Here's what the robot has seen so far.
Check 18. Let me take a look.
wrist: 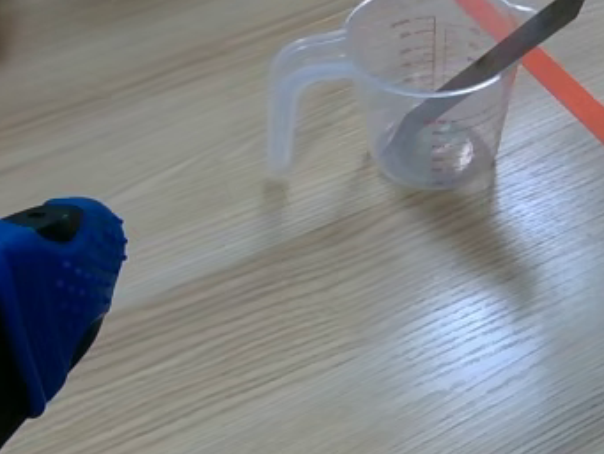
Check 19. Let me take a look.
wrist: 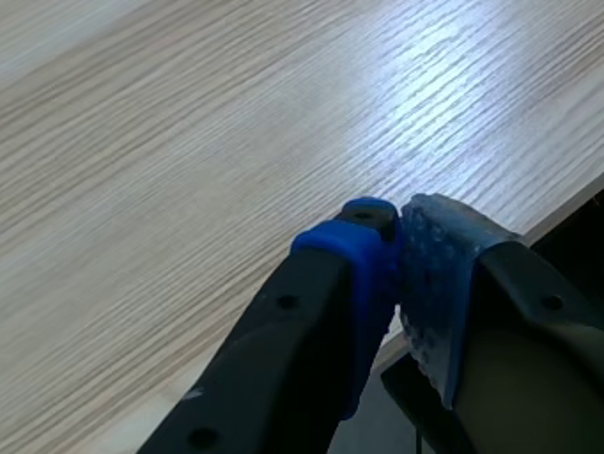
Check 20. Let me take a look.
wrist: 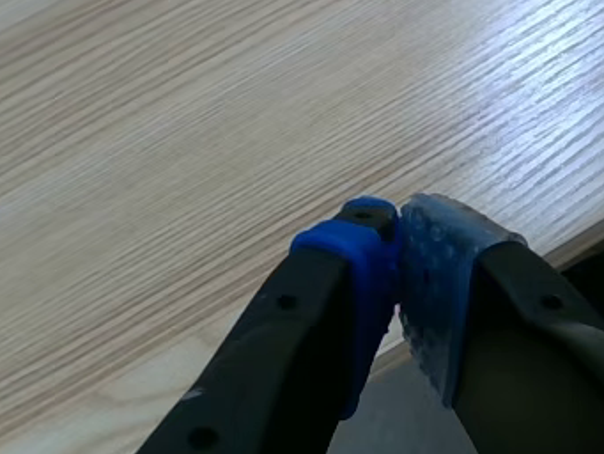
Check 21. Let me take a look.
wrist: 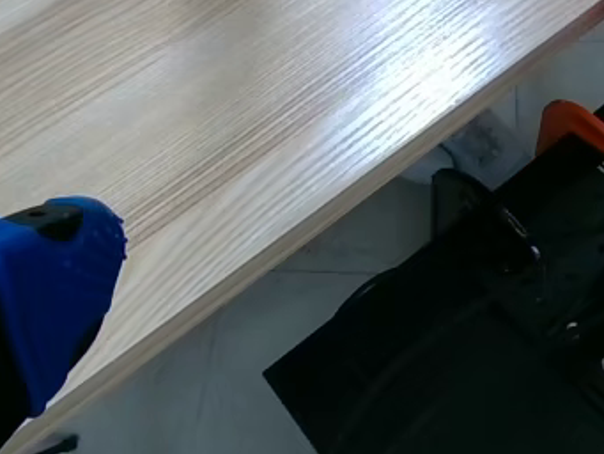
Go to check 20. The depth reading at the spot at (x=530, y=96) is 21.6 cm.
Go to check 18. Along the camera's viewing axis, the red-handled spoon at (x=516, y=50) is 31.5 cm out.
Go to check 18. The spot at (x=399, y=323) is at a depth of 34.4 cm.
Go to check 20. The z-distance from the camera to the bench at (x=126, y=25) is 27.9 cm.
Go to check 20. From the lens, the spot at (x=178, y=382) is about 20.8 cm away.
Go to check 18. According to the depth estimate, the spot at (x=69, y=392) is 34.9 cm from the camera.
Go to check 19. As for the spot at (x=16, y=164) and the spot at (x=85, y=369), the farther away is the spot at (x=16, y=164).
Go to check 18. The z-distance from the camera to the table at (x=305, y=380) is 33.4 cm.
